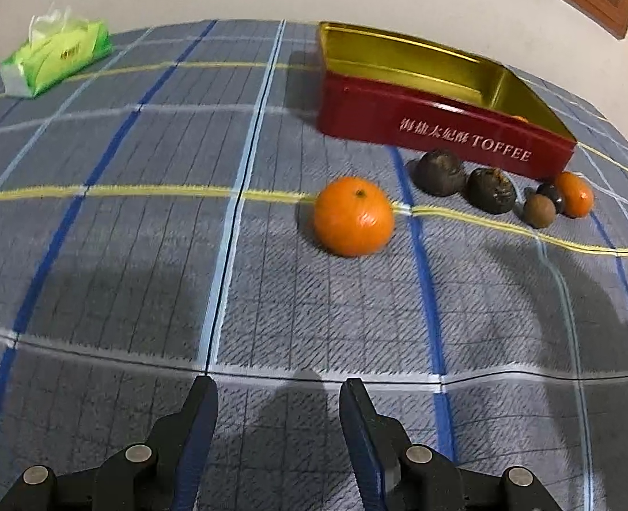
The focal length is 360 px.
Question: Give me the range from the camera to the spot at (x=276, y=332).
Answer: Approximately 15 cm.

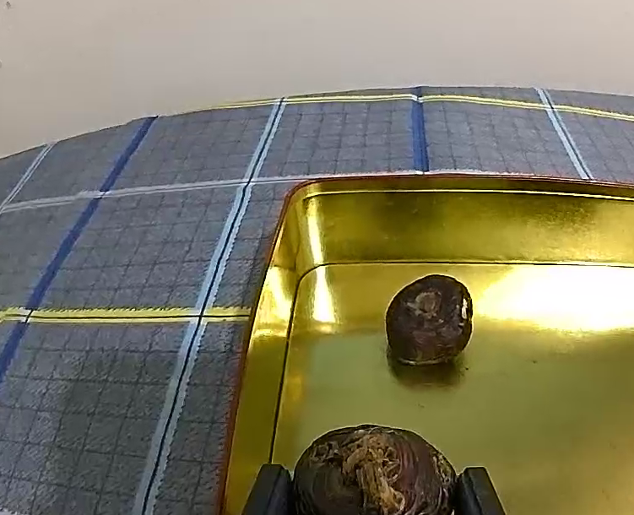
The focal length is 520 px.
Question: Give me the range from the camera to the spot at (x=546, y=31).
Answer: Approximately 46 cm.

